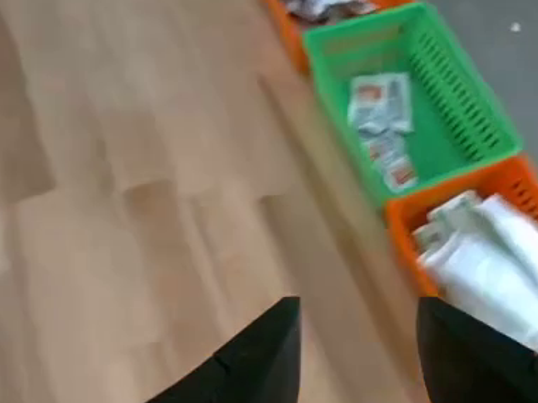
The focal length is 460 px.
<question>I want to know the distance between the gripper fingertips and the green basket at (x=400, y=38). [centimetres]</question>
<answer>34.0cm</answer>
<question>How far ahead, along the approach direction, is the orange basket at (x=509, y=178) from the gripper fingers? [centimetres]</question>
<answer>23.2cm</answer>
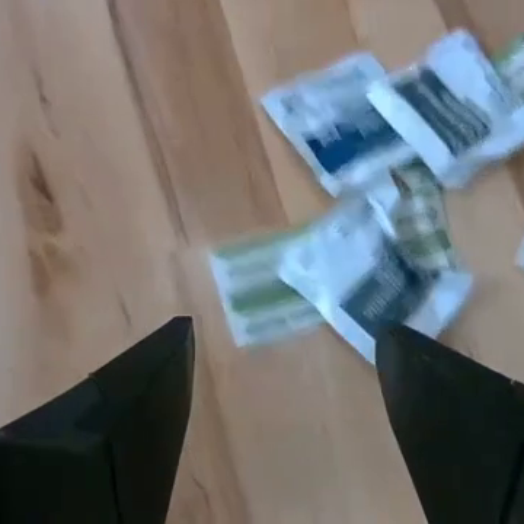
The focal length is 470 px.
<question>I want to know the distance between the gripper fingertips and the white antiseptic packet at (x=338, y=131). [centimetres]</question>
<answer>9.3cm</answer>
